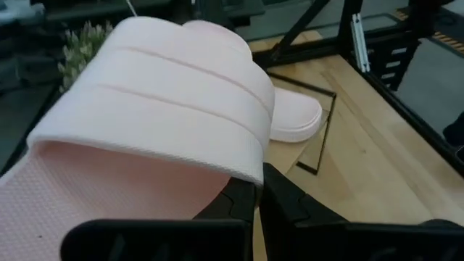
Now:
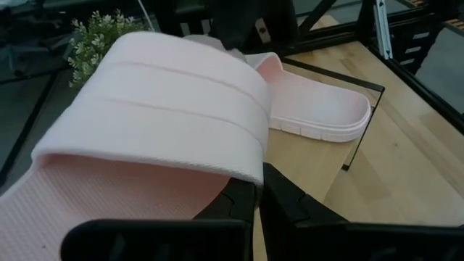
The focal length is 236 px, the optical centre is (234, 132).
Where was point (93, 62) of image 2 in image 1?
[81, 67]
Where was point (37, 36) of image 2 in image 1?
[44, 46]
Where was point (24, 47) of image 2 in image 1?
[31, 57]
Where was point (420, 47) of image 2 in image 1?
[399, 62]
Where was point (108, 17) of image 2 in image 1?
[99, 27]
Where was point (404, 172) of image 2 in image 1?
[369, 176]
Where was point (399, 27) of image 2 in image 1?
[378, 43]
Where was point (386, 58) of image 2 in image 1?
[363, 71]
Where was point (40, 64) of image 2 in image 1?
[45, 73]
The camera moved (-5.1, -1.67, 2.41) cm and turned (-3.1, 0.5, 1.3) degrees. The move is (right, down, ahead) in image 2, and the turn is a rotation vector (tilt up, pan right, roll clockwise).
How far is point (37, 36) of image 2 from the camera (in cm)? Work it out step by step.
In image 1: (44, 46)
Lens distortion: small
Without the rotation = (44, 46) rotated by (3.1, -0.5, -1.3) degrees = (34, 35)
Shift in x = 34 − 37 = -3 px, too small to triangulate
Estimated depth ≈ 255.1 cm
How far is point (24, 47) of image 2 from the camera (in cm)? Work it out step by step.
In image 1: (31, 57)
Lens distortion: small
Without the rotation = (31, 57) rotated by (3.1, -0.5, -1.3) degrees = (22, 47)
Shift in x = 22 − 24 = -2 px, too small to triangulate
Estimated depth ≈ 273.2 cm
